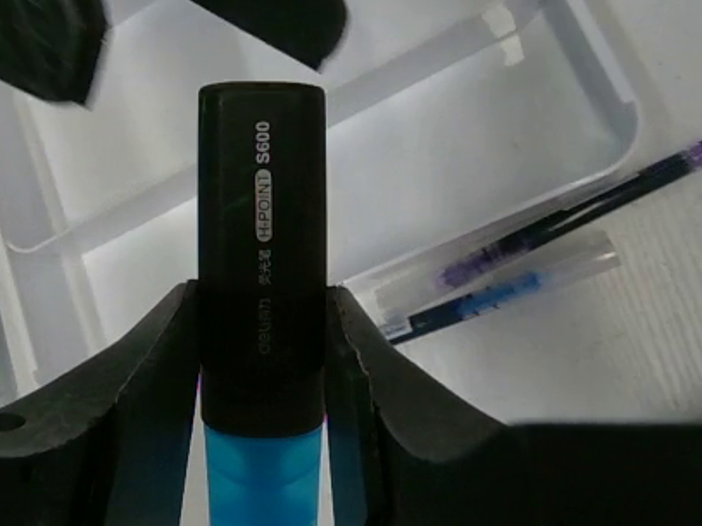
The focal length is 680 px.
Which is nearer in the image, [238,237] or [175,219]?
[238,237]

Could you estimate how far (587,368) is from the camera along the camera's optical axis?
0.272m

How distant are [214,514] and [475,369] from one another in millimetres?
154

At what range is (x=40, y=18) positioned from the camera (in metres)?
0.077

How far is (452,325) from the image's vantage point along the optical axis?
28.4cm

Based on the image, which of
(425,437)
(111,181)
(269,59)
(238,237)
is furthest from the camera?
(111,181)

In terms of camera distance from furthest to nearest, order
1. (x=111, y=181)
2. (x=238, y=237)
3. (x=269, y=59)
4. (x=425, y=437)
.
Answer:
(x=111, y=181), (x=269, y=59), (x=238, y=237), (x=425, y=437)

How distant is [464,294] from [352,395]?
7.80 inches

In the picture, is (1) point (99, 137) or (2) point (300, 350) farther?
(1) point (99, 137)

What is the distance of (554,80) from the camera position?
0.274 meters

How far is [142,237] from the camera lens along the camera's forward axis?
32.6 cm

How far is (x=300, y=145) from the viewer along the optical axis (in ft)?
0.430

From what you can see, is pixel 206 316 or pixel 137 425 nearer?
pixel 137 425

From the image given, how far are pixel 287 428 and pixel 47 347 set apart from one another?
20.7 cm

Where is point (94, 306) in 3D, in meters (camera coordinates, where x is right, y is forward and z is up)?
(-0.130, 0.334, -0.022)

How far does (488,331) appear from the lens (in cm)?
28.3

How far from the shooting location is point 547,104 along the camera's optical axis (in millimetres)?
275

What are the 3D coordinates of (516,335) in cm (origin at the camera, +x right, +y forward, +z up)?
(6.6, 28.0, -2.9)

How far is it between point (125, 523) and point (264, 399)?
7.2cm

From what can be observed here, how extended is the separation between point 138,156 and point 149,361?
25.2 centimetres

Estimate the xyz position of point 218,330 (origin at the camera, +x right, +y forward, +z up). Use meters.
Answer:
(-0.027, 0.138, -0.014)

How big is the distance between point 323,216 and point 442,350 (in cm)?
16.3

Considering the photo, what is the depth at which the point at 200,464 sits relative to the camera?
317 millimetres
